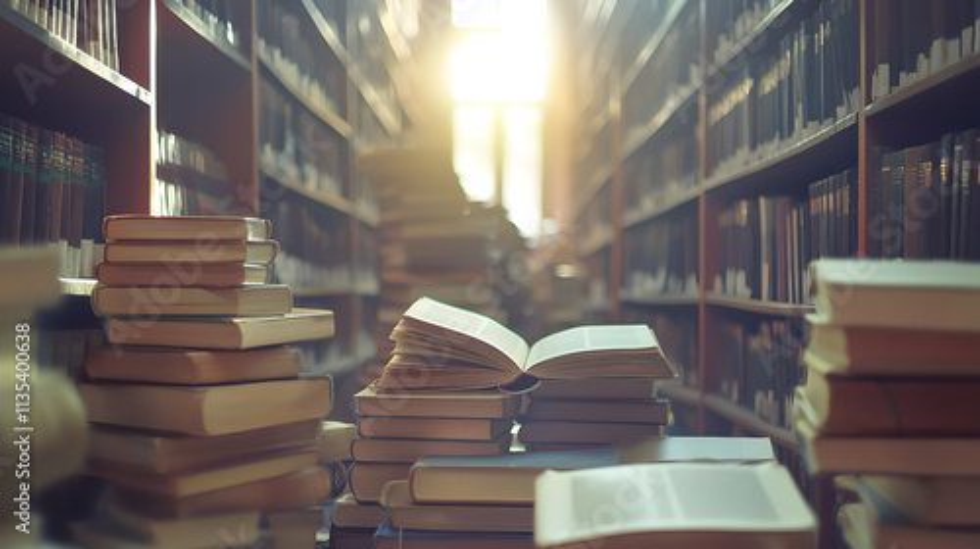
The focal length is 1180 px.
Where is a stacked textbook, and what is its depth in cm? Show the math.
Location: (592, 412)
Edges: (522, 420), (669, 404)
Size in the image = √((669 − 522)² + (420 − 404)²) = 148 px
Real size ≈ 15.8 cm
Depth = focal length × real size / size in the image = 1180 × 15.8 / 148 = 126.0 cm
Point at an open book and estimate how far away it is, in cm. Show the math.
Location: (508, 353)
Edges: (394, 349), (665, 357)
Size in the image = √((665 − 394)² + (357 − 349)²) = 271 px
Real size ≈ 28.4 cm
Depth = focal length × real size / size in the image = 1180 × 28.4 / 271 = 123.7 cm
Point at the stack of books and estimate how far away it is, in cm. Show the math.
Location: (432, 236)
Edges: (402, 148), (453, 304)
Size in the image = √((453 − 402)² + (304 − 148)²) = 164 px
Real size ≈ 30.1 cm
Depth = focal length × real size / size in the image = 1180 × 30.1 / 164 = 216.6 cm
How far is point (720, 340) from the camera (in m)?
1.991
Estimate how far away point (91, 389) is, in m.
1.113
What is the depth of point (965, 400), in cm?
94.8
